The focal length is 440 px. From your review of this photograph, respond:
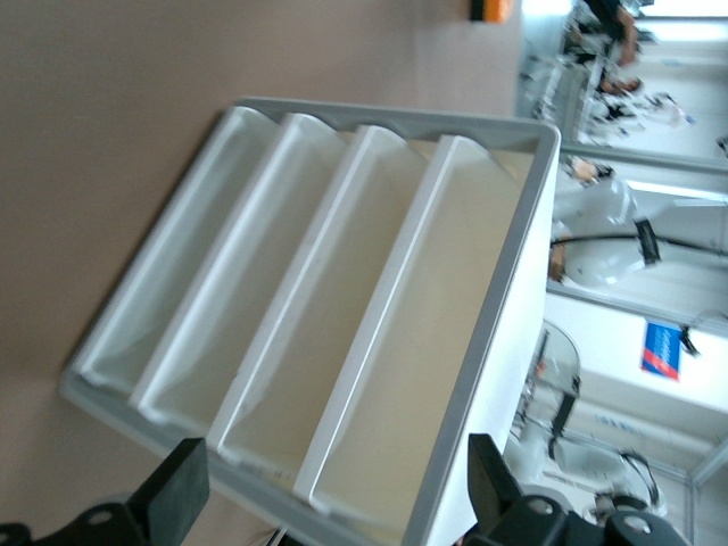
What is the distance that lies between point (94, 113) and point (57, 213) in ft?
0.242

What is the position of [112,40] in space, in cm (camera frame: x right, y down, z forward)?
(-17.6, -16.3, 30.0)

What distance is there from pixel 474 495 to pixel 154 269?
12.07 inches

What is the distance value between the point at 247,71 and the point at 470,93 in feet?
2.407

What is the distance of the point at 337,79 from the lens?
1.769 ft

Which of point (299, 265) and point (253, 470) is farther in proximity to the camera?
point (299, 265)

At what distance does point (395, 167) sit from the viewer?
1.139ft

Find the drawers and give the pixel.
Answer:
(340, 342)

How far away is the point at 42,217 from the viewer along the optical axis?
28.9 cm

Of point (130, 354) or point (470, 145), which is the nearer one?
point (470, 145)

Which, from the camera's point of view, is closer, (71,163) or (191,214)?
(71,163)

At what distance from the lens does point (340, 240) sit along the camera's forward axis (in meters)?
0.327

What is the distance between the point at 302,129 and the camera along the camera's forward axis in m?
0.361

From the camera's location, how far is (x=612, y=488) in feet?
4.667

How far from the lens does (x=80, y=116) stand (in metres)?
0.294

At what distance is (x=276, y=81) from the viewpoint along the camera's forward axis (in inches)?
17.72

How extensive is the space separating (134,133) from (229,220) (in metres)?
0.098

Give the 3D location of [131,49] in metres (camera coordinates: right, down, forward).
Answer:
(-0.170, -0.164, 0.313)
